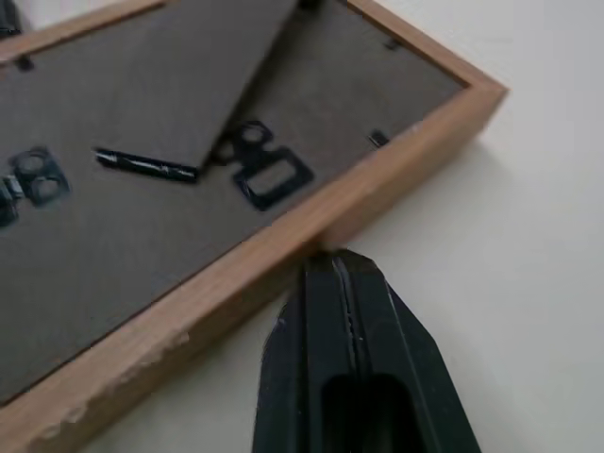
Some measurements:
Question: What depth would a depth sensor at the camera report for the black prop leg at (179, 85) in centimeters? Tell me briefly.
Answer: 11.7 cm or so.

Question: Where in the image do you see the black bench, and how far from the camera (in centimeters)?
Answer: This image doesn't seem to have a black bench in it.

